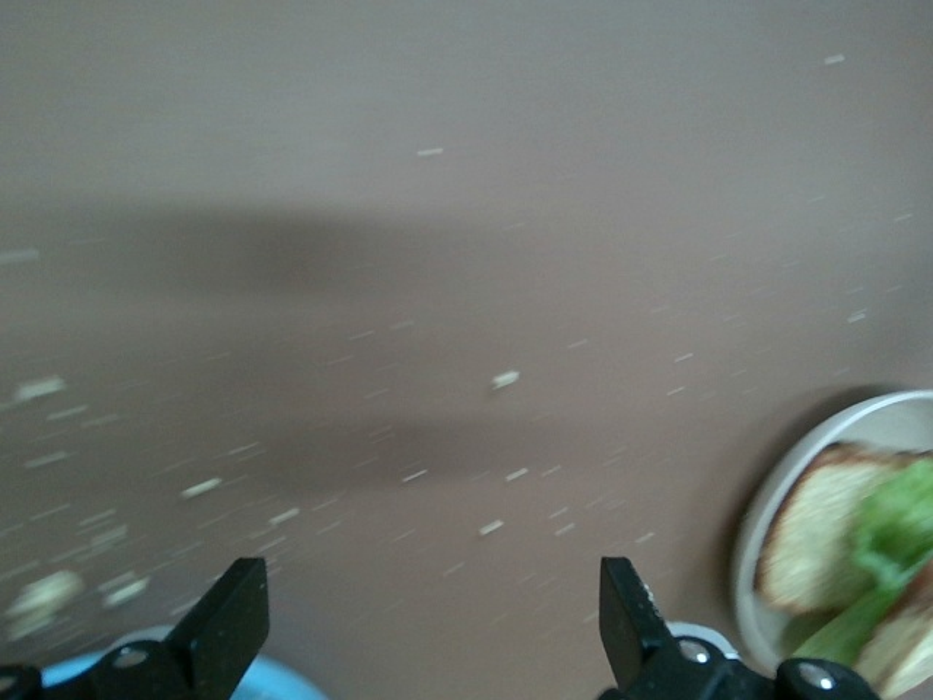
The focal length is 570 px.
How far do I need to slide sideways to line up with the plate at <895, 422>? Roughly is fine.
=> Roughly 0.27 meters right.
Depth estimate for the plate at <895, 422>, please. Roughly is fine.
=> Around 0.35 meters.
